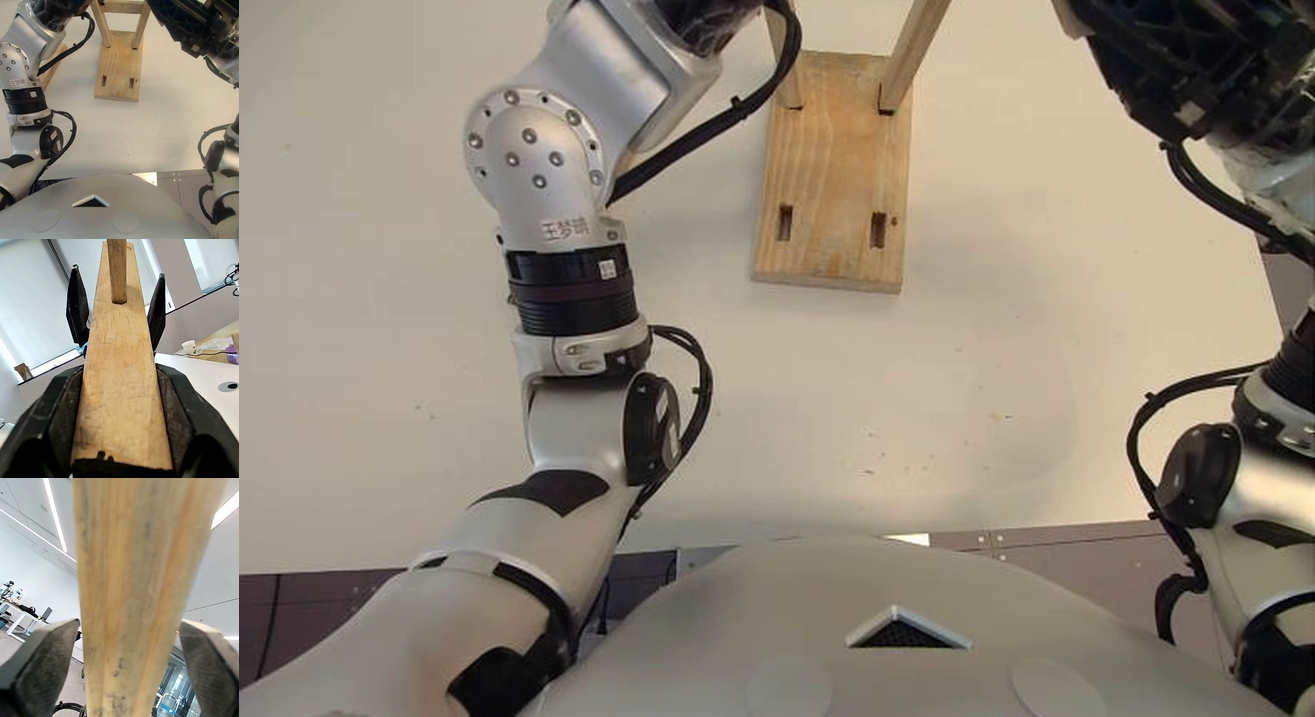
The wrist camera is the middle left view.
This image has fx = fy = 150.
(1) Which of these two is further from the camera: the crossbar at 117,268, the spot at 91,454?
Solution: the crossbar at 117,268
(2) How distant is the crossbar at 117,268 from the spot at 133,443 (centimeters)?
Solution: 10.8 centimeters
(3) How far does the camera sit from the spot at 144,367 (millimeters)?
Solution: 86 millimeters
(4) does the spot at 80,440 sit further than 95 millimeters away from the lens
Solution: no
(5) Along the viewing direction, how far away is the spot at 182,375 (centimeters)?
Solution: 7.2 centimeters
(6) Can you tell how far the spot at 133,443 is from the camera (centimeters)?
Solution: 6.4 centimeters
